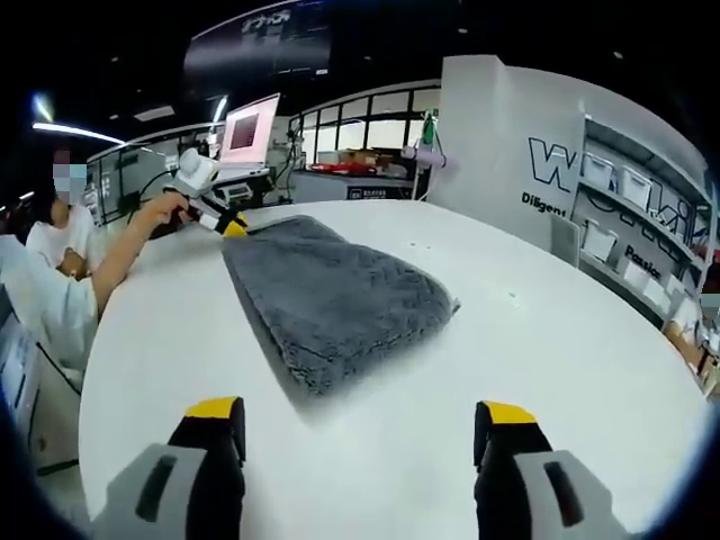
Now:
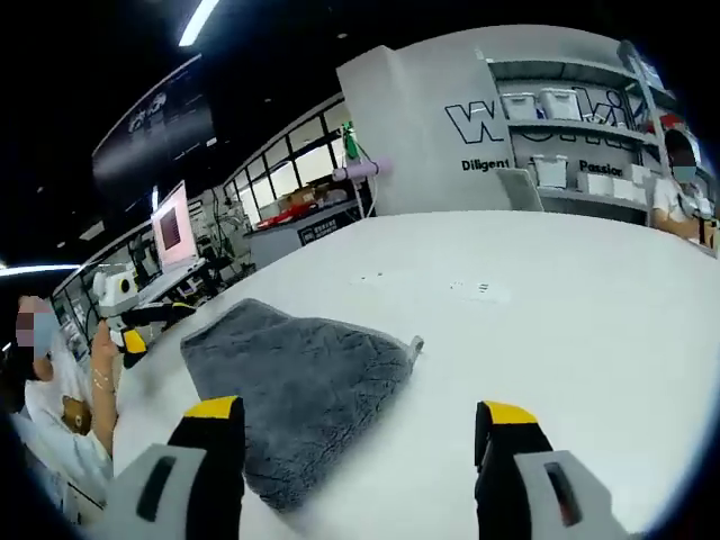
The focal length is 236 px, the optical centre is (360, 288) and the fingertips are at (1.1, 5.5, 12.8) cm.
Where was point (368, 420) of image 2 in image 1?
[413, 336]
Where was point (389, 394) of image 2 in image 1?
[432, 326]
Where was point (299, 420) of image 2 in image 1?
[351, 317]
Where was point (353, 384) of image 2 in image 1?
[406, 307]
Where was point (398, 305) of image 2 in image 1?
[441, 275]
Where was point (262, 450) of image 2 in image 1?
[311, 329]
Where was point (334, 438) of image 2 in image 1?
[385, 338]
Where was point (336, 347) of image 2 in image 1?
[394, 277]
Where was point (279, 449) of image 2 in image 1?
[331, 331]
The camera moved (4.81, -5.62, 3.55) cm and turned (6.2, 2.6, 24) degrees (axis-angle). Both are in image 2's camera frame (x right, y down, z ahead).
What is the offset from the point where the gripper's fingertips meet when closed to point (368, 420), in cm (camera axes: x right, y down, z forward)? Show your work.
Same point in image 1: (413, 336)
Lens distortion: too large to triangulate
Depth ≈ 16.4 cm
Right of the camera ≈ 0.6 cm
Down from the camera ≈ 10.3 cm
From the fingertips = (right, down, depth) - fingertips = (0.6, 10.3, 16.4) - (1.1, 5.5, 12.8) = (-0.5, 4.8, 3.6) cm
Is that point where the fingertips would close? no
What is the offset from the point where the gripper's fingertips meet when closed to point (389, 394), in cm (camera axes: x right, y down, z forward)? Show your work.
Same point in image 1: (432, 326)
Lens distortion: too large to triangulate
Depth ≈ 18.0 cm
Right of the camera ≈ 2.4 cm
Down from the camera ≈ 8.8 cm
From the fingertips = (right, down, depth) - fingertips = (2.4, 8.8, 18.0) - (1.1, 5.5, 12.8) = (1.3, 3.3, 5.2) cm
Is that point where the fingertips would close? no
